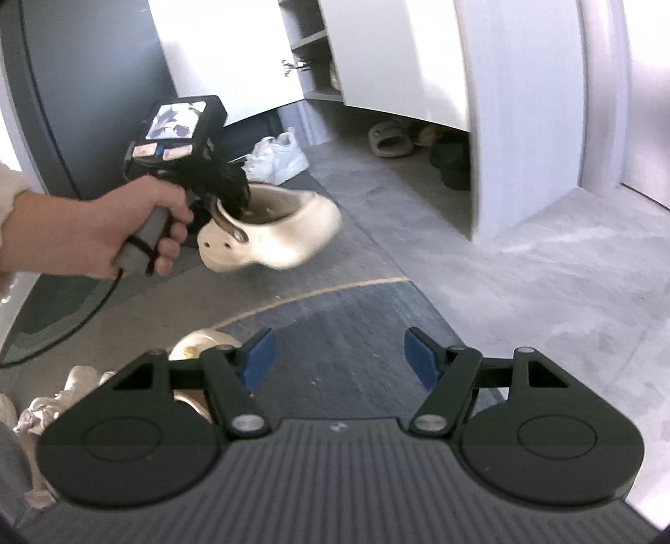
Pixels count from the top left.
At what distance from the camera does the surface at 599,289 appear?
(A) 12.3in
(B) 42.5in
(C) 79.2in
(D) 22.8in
A
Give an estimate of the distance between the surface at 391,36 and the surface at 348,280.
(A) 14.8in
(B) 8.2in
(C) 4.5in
A
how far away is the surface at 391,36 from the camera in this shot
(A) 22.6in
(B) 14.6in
B
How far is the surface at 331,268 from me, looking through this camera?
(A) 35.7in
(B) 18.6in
B
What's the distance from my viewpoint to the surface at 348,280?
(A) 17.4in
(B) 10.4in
A
